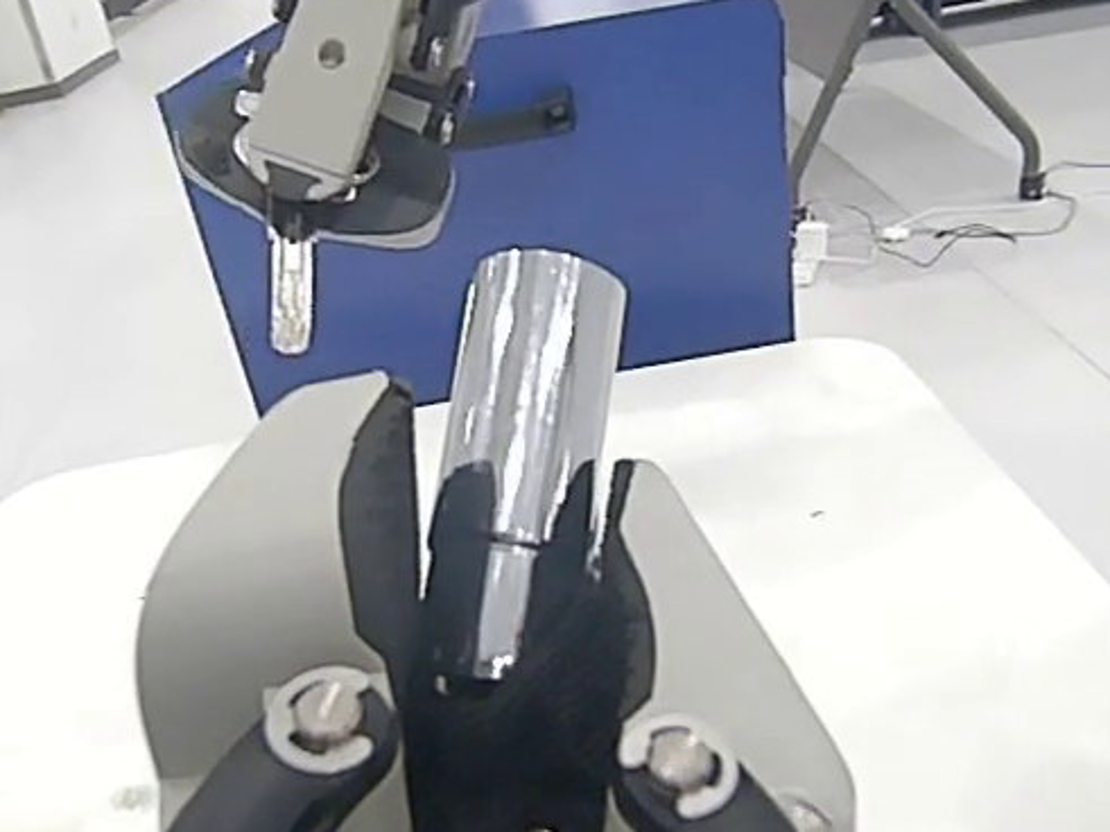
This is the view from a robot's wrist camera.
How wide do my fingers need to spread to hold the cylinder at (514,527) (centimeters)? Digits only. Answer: 1.8
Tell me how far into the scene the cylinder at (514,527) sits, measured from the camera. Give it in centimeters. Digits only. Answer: 12.3
